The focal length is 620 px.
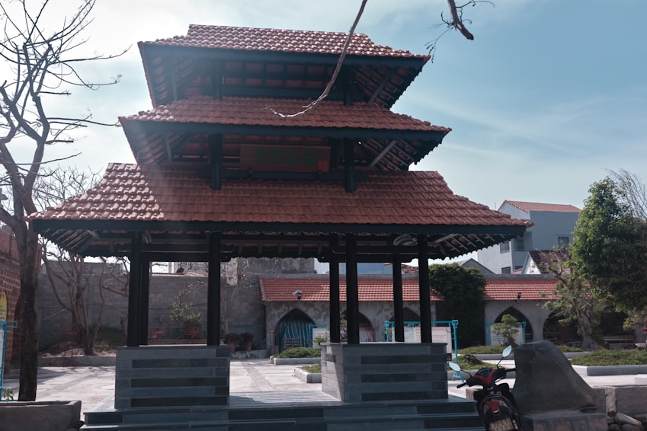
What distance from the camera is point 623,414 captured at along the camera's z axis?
987 cm

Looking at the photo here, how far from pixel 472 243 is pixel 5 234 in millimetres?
18396

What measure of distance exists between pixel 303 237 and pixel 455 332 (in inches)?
356

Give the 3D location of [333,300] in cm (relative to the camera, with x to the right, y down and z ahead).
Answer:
(18, 155, 1130)

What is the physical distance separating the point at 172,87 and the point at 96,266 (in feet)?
76.3

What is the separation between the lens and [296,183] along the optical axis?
9960mm

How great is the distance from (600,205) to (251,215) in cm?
1169

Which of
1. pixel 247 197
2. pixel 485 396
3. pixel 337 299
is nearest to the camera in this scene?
pixel 485 396

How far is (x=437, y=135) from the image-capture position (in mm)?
9694

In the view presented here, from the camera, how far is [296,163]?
10017 millimetres

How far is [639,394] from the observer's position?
10.1m

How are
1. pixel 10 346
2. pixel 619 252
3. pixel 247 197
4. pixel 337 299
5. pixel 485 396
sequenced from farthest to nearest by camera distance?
pixel 10 346, pixel 619 252, pixel 337 299, pixel 247 197, pixel 485 396

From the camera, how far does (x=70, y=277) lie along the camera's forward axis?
2676 cm

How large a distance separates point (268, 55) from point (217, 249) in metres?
3.30

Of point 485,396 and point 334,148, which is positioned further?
point 334,148

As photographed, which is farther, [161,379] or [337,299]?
[337,299]

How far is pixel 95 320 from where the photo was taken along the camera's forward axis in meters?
30.0

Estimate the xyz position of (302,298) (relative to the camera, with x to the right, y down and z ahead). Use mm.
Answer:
(-1039, 3994, 29814)

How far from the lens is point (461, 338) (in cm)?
3070

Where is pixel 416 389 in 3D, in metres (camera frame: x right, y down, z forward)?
(1.34, 2.52, 9.01)

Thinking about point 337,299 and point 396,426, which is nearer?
point 396,426

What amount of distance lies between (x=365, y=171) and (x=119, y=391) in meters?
5.18

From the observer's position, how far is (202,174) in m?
9.86
